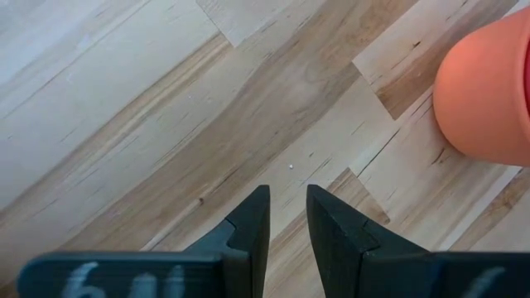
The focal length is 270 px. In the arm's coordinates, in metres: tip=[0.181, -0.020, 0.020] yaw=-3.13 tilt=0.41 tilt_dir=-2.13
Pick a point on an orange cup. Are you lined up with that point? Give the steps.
Orange cup: pixel (479, 99)
Spot straight below the gripper: (271, 187)
Offset right in the picture ~ 0.090 m
Offset up in the picture ~ 0.043 m
Picture right, in the arm's axes = (cos(yaw), sin(yaw)) = (cos(-3.13), sin(-3.13)) = (-1.000, -0.012)
Picture up, in the arm's axes = (-sin(yaw), cos(yaw)) = (0.012, -1.000)
Move = offset right * picture right + offset up * picture up = 0.090 * (-1.000, -0.012) + 0.043 * (0.012, -1.000) = (-0.089, -0.044) m
New position = tip + move = (0.181, -0.020) + (-0.089, -0.044) = (0.092, -0.064) m
Distance to move = sqrt((-0.089)**2 + (-0.044)**2) = 0.099 m
Lined up (within 0.02 m)? 0.099 >= 0.02, so no
